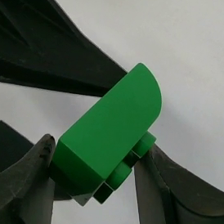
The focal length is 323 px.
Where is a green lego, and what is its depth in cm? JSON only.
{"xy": [108, 131], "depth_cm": 10.5}
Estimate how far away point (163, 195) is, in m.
0.082
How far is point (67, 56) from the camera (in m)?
0.117
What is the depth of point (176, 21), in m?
0.403
